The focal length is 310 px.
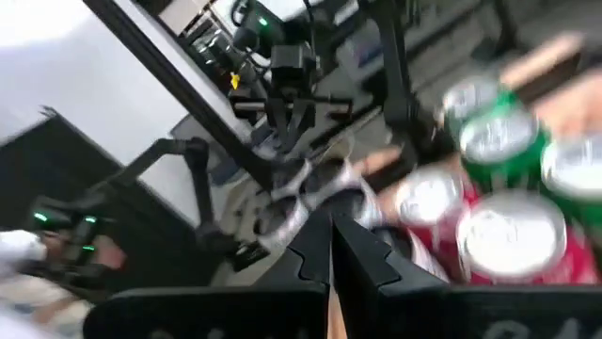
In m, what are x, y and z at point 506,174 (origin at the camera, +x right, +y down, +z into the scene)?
(0.141, 0.004, 0.213)

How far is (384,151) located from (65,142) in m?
2.184

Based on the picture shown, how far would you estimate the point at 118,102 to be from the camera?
8.968 feet

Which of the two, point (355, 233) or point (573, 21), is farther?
point (573, 21)

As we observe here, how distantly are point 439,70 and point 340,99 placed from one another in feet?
9.068

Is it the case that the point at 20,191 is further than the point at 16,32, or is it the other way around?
the point at 16,32

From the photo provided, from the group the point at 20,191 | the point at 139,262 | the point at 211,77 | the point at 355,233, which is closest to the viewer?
the point at 355,233

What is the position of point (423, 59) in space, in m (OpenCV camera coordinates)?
(1.219, -1.140, 3.169)

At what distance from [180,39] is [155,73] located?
3.139m

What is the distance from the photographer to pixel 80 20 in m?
2.718

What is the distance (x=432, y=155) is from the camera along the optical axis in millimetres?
706

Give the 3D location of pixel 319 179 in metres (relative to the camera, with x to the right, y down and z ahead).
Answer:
(0.012, 0.010, 0.285)

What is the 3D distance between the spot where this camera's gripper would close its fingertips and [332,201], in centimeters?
13.3

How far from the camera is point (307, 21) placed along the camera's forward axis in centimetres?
47.6

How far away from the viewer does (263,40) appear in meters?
0.449

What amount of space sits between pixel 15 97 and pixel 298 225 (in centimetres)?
271.3

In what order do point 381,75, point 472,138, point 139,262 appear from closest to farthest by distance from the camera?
point 472,138 → point 381,75 → point 139,262

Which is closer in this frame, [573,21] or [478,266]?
[478,266]

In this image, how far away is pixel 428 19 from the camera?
3.201 feet

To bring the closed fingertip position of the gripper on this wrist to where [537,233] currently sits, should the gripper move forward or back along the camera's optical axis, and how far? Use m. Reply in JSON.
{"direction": "forward", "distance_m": 0.051}

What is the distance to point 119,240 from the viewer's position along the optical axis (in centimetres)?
206.3

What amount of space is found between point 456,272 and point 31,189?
222.1cm

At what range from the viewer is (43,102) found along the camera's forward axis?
7.208 feet

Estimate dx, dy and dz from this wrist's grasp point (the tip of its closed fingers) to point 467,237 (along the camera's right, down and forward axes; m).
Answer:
(0.087, 0.023, 0.075)

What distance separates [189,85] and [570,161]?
2.063 ft

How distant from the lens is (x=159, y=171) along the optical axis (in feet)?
9.233

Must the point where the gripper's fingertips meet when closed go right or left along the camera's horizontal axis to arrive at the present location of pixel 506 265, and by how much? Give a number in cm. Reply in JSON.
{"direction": "right", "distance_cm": 9.5}
